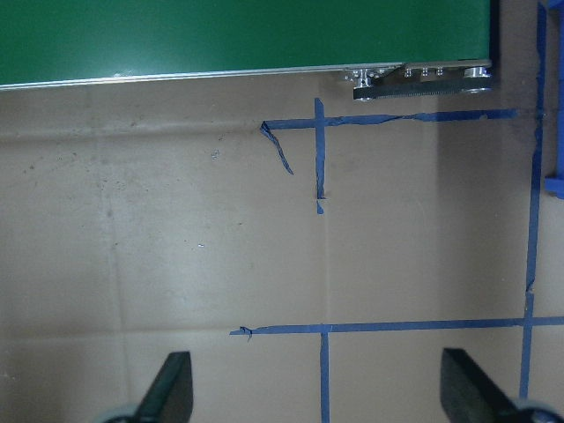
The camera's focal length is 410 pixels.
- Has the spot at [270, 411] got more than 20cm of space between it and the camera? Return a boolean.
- True
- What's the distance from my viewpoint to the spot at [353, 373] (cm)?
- 49.6cm
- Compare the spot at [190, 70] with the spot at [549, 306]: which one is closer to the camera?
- The spot at [190, 70]
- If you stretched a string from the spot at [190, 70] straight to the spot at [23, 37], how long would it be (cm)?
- 16.1cm
